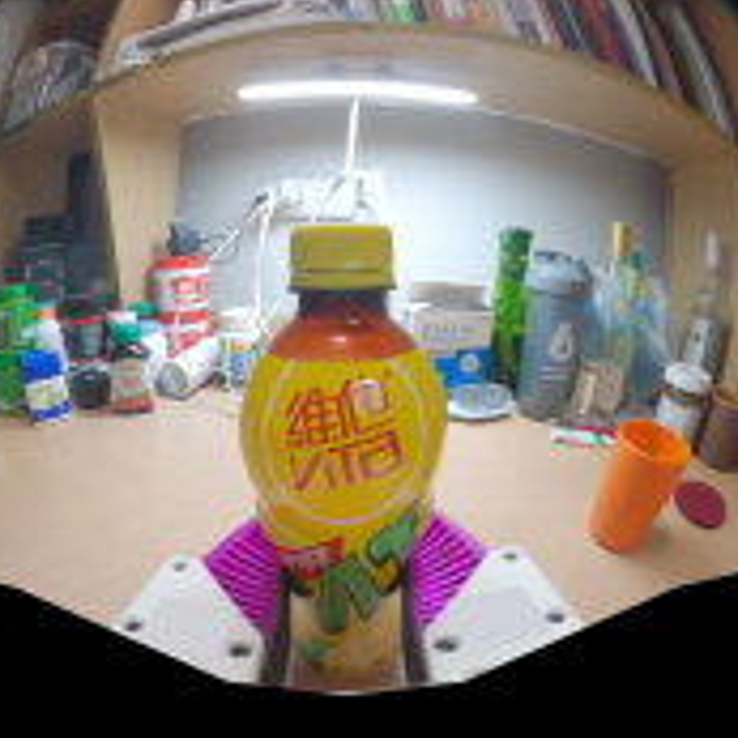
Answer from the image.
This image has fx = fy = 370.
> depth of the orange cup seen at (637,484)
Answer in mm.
209 mm
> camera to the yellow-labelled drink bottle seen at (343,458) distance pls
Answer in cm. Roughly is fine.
8 cm
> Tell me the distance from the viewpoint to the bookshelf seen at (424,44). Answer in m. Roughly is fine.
0.28 m
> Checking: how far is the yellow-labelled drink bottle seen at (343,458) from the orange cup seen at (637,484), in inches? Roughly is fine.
10 in
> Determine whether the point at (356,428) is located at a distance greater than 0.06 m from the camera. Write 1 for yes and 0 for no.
1
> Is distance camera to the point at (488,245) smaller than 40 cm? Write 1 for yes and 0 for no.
0
